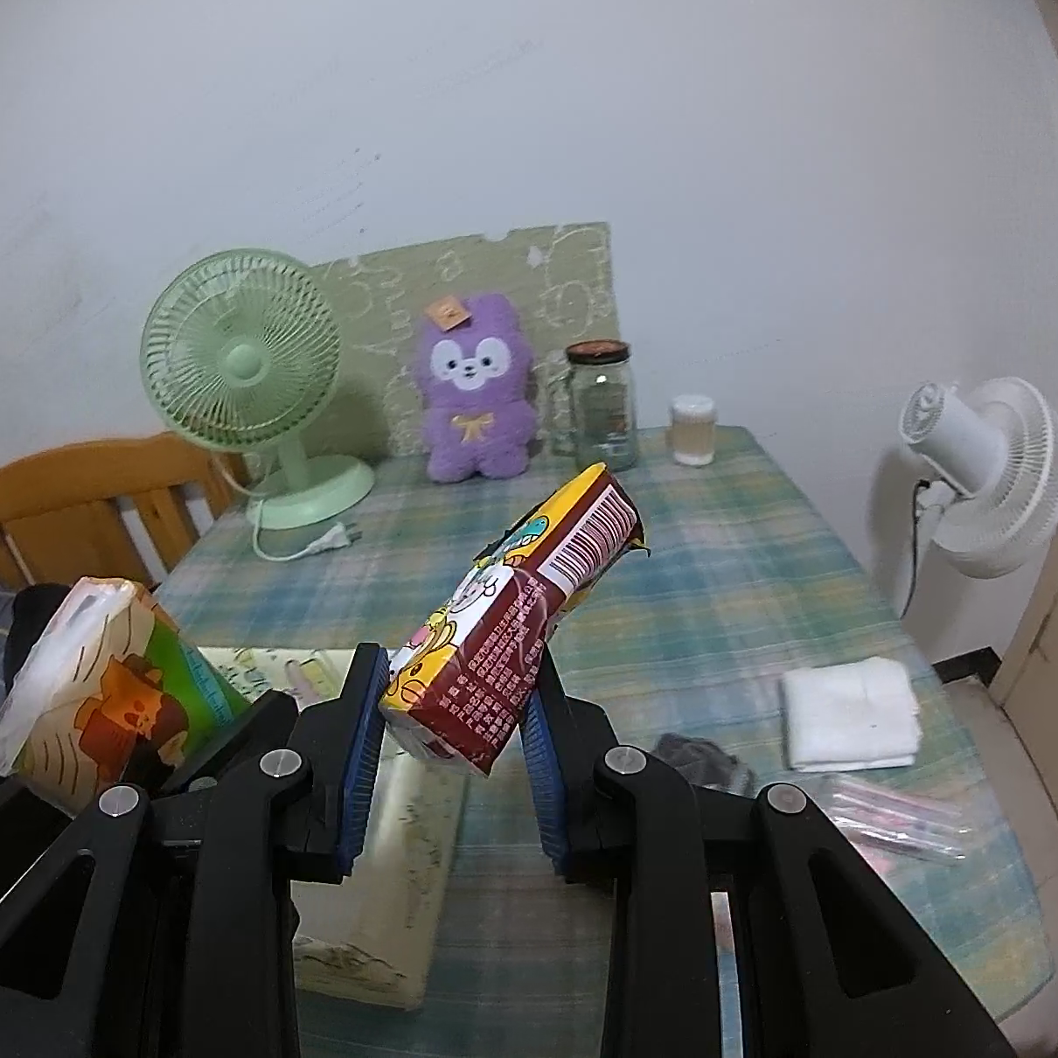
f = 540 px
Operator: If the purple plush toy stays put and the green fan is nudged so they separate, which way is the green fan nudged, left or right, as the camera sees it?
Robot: left
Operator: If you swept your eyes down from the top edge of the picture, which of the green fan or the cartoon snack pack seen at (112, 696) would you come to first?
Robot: the green fan
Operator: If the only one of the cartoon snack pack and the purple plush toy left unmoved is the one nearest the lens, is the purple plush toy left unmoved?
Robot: no
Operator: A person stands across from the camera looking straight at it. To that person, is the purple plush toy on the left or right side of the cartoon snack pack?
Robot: left
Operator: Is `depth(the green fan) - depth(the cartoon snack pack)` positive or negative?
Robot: positive
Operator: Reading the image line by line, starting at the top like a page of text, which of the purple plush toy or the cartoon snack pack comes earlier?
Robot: the purple plush toy
